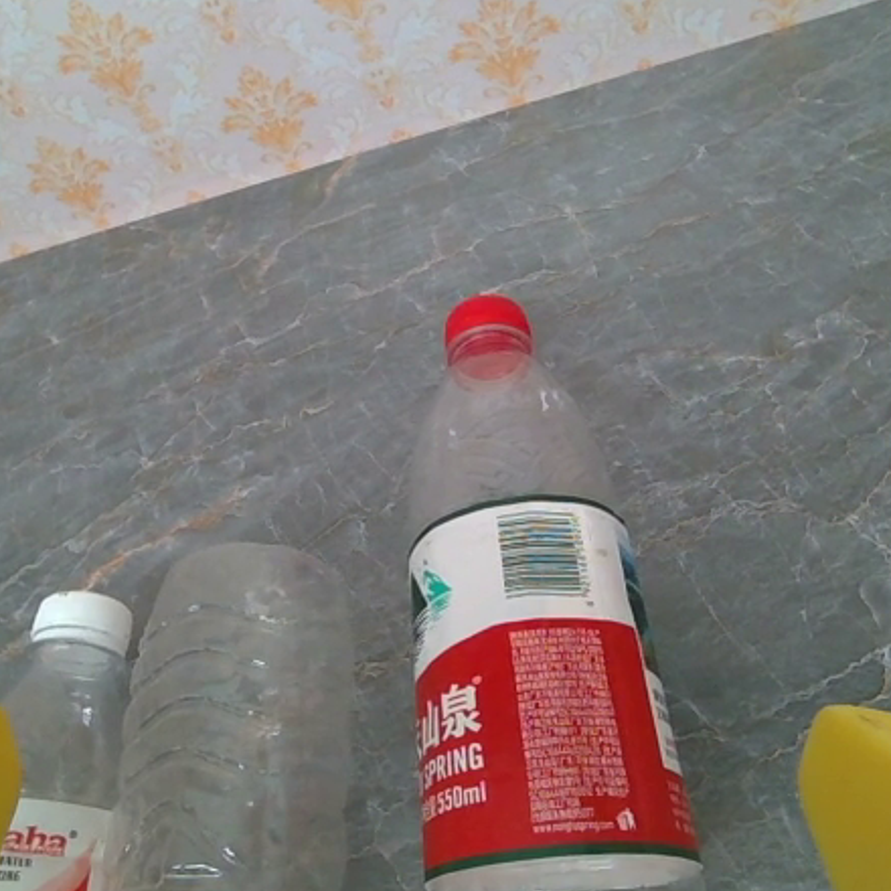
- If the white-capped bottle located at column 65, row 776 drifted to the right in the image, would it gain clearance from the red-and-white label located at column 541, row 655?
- No
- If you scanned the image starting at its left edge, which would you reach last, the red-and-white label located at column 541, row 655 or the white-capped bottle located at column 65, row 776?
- The red-and-white label
